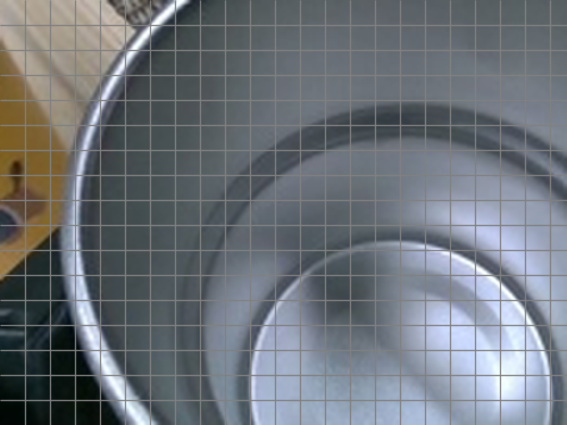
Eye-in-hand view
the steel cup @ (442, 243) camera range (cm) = 12
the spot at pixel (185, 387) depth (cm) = 8
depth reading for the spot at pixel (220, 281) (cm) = 10
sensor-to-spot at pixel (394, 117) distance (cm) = 10
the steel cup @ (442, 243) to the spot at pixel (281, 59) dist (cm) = 5
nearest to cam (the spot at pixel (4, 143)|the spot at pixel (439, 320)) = spot at pixel (439, 320)
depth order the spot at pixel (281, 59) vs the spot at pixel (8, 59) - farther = spot at pixel (8, 59)
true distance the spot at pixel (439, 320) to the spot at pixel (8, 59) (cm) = 16
